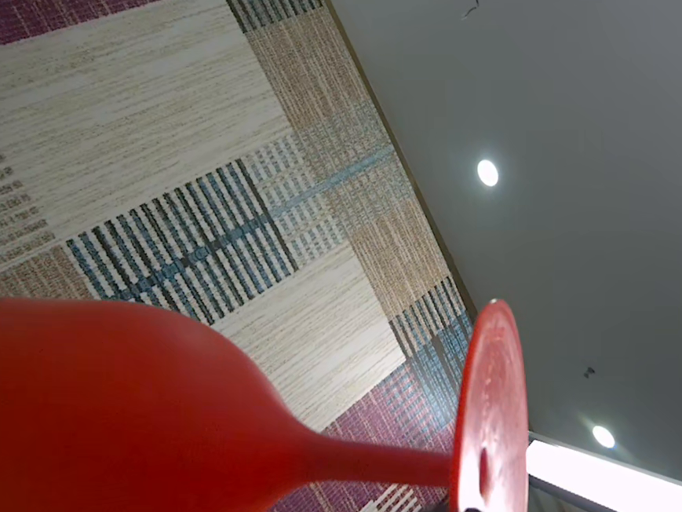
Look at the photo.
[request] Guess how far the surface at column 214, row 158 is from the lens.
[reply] 0.722 m
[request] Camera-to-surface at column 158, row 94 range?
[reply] 0.702 m
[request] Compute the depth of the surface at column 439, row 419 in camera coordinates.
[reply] 0.844 m
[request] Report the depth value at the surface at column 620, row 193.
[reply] 1.760 m
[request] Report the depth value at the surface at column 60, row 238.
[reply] 0.663 m
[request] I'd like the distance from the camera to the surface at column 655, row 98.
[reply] 1.488 m
